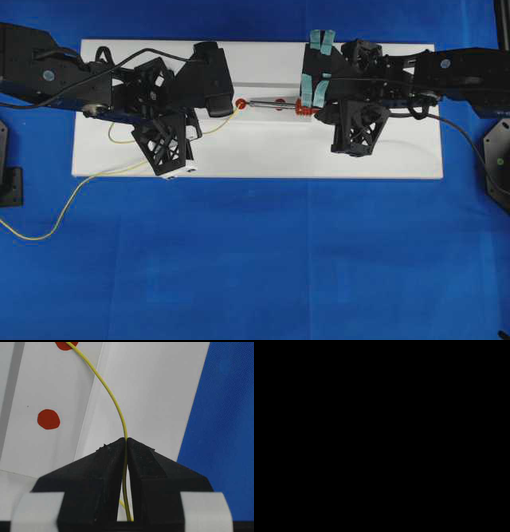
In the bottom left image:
Query: Which is at a greater distance from the camera, point (152,377) or point (184,479)? Answer in a sentence.
Result: Point (152,377) is the farther one.
Query: Which is at a greater distance from the camera, point (63,505) or point (172,449)? Answer in a sentence.
Result: Point (172,449) is the farther one.
Query: Estimate the distance from the camera to point (56,503). Answer in a sentence.
Result: Point (56,503) sits about 6.7 cm away.
